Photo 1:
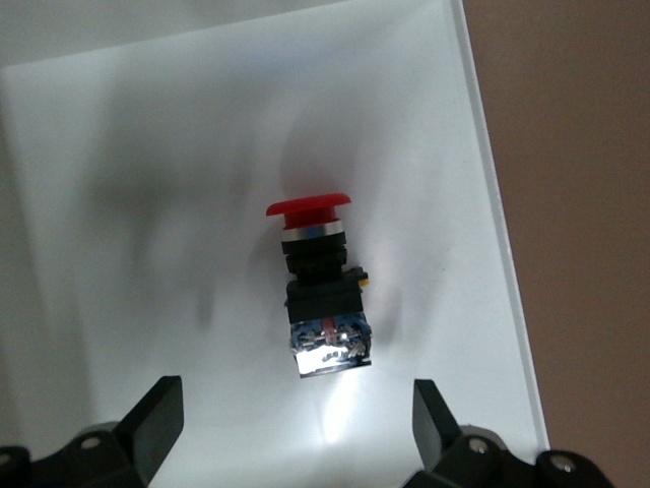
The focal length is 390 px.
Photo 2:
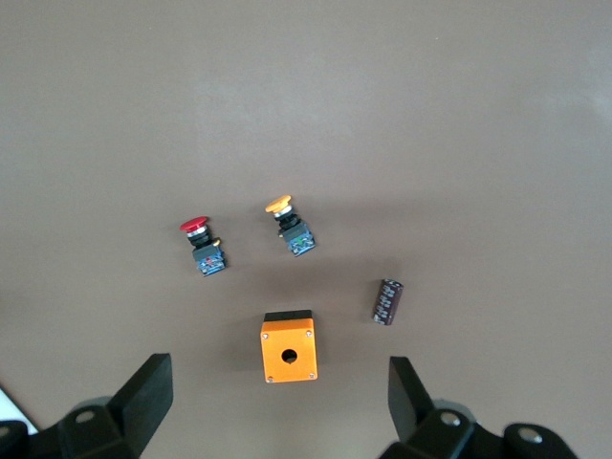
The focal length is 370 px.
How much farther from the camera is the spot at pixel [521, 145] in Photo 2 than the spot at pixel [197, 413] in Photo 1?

31.5 cm

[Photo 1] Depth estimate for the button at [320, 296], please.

17.2 cm

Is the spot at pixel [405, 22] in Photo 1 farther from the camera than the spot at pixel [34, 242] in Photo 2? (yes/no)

no

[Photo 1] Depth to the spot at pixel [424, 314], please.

20.0 cm

